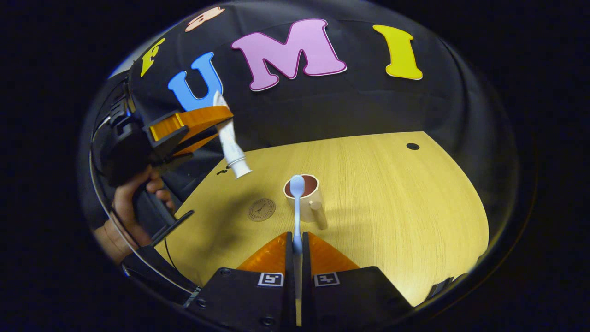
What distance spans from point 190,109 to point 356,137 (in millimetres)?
797

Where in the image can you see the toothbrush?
(297, 207)

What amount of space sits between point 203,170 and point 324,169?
810 mm

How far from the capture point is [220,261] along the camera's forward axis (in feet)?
0.892

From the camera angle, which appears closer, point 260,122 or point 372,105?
point 372,105

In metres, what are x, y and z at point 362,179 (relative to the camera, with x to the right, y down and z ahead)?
(0.188, 0.032, 0.392)

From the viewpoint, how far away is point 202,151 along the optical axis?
2.491 ft

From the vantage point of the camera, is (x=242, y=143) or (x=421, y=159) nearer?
(x=421, y=159)

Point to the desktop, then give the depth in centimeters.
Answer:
(392, 193), 31.2 centimeters

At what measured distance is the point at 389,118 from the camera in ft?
1.614

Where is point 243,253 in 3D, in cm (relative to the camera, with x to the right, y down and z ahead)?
(-12.8, 22.9, 28.8)

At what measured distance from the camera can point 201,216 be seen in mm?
447

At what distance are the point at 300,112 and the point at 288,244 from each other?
545 mm

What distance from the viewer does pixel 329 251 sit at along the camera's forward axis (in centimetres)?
10.0

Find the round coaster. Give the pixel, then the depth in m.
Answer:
(262,210), 0.403 m

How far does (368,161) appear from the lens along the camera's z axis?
0.448 m

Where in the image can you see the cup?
[308,192]

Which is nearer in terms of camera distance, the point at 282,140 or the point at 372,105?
the point at 372,105

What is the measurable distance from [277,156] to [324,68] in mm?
459

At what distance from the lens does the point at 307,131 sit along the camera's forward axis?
0.618 m

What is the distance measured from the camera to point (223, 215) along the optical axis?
0.422 meters
